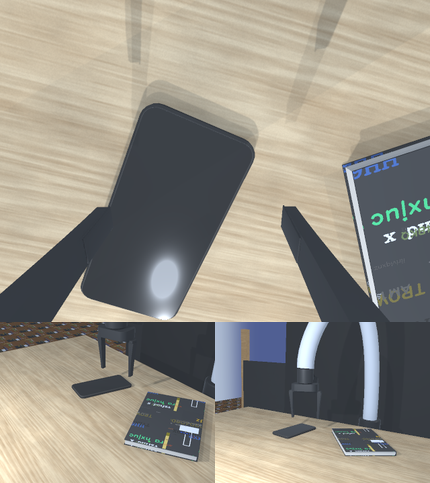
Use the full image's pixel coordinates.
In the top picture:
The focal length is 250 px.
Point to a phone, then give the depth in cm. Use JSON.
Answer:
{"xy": [166, 210], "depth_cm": 16.9}

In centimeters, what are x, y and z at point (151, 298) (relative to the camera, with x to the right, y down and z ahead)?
(-4.8, 10.4, 19.1)

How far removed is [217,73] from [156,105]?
0.04 m

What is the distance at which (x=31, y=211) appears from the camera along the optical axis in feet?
0.57

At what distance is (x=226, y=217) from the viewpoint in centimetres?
18.1

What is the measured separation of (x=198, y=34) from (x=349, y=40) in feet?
0.29

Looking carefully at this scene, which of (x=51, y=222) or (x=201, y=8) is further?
(x=51, y=222)

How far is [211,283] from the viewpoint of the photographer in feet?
0.65

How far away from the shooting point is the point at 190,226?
0.568 feet

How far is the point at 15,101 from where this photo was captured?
0.15 meters

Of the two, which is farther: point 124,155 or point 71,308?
point 71,308

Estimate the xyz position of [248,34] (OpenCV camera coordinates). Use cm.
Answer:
(1.9, -7.2, 14.5)

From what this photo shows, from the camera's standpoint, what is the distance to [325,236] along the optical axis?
18.9cm

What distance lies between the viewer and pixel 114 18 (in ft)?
0.46

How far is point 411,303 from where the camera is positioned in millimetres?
194

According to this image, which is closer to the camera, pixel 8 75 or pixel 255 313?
pixel 8 75

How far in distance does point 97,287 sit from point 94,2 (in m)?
0.19

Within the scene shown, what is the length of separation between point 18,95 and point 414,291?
0.990ft
